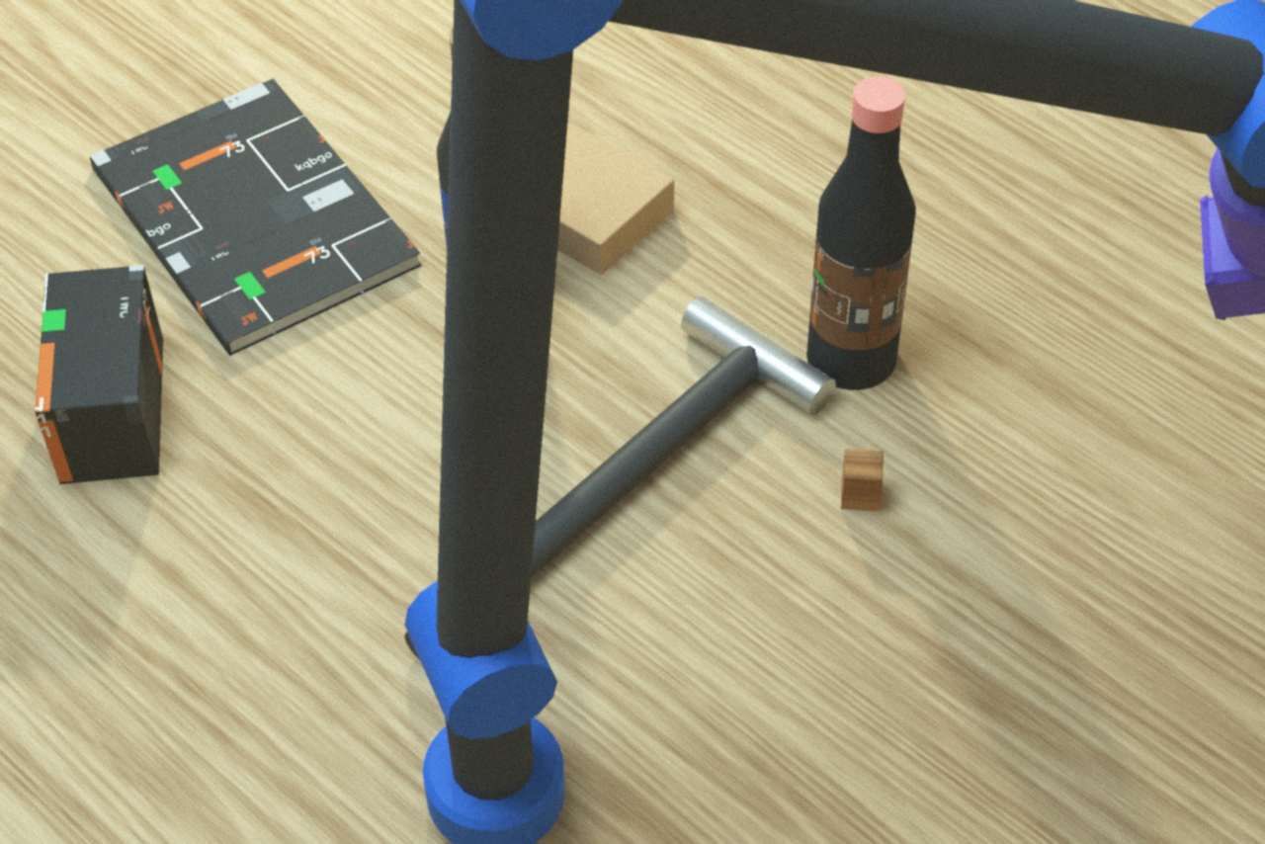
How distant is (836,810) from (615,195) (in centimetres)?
48.1

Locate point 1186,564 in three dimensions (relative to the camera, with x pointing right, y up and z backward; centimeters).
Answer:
(34.0, -8.8, -132.5)

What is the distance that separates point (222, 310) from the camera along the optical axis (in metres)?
1.449

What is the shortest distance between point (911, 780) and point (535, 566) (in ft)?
0.848

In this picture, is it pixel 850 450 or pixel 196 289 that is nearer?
pixel 850 450

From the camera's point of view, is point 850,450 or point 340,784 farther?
point 850,450

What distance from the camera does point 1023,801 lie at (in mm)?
1222

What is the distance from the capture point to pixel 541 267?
88.7cm

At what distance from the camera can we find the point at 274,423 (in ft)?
4.603

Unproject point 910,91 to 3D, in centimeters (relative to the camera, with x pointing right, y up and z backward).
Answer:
(20.6, 24.5, -160.2)

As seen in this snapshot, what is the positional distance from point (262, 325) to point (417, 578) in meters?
0.229

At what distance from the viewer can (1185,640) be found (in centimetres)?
129.0

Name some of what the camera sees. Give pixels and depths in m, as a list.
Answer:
- bottle (863,247): 1.314 m
- hammer (681,421): 1.370 m

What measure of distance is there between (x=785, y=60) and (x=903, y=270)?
334 mm

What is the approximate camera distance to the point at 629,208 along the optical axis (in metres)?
1.483

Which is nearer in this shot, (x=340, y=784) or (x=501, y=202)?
(x=501, y=202)

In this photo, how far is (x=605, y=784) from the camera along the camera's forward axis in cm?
123.1

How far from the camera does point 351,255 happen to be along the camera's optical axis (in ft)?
4.858
